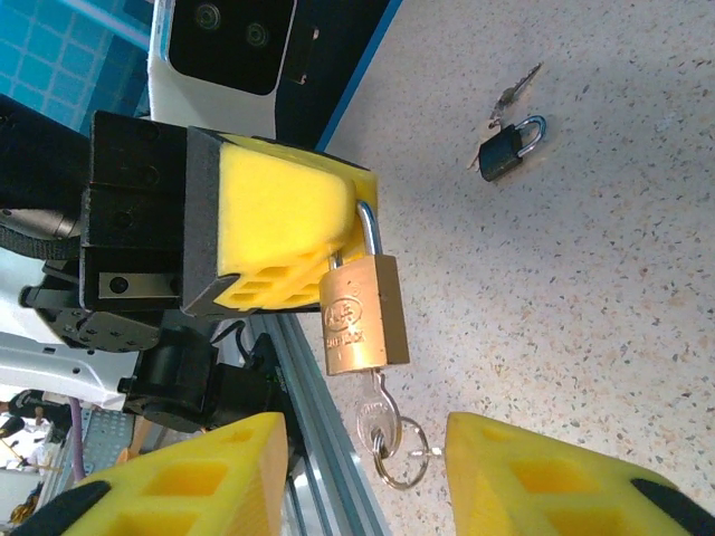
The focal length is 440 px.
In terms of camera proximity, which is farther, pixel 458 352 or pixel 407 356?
pixel 458 352

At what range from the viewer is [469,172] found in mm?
336

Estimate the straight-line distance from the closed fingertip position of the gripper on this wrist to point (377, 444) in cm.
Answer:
0.6

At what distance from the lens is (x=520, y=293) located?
25.8 centimetres

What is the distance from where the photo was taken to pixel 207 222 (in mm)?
120

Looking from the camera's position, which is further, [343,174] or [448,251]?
[448,251]

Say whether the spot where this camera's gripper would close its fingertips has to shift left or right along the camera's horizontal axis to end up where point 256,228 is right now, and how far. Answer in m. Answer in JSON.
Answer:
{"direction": "left", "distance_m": 0.027}

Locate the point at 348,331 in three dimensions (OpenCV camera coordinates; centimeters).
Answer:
(-0.3, 1.3, 9.9)

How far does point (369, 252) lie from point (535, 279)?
18.1 centimetres

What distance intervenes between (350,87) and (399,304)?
2.069 feet

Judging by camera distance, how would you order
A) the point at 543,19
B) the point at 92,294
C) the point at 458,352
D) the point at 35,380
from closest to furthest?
the point at 92,294 → the point at 458,352 → the point at 543,19 → the point at 35,380

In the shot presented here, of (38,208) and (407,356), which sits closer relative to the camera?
(407,356)

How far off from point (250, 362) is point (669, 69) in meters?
0.478

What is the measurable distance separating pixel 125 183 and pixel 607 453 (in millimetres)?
220

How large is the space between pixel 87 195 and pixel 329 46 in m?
0.597

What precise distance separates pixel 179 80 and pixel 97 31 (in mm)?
528

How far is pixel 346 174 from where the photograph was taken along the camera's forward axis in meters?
0.110

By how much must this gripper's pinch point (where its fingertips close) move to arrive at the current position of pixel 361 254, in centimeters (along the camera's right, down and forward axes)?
(-0.1, -3.9, 1.7)

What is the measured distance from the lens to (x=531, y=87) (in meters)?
0.311

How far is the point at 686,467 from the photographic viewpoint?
0.541 feet

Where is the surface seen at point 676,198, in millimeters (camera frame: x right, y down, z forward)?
(148, -35, 202)

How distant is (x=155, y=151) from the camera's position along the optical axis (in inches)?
5.85

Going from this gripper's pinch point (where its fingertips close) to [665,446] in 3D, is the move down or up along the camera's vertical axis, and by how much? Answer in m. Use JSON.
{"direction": "down", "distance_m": 0.035}

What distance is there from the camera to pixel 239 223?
0.363 ft

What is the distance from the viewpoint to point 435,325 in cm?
31.0

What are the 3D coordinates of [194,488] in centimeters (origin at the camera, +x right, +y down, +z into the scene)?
(-2.8, 3.7, 7.3)

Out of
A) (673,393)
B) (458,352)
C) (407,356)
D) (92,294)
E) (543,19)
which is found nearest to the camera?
(407,356)
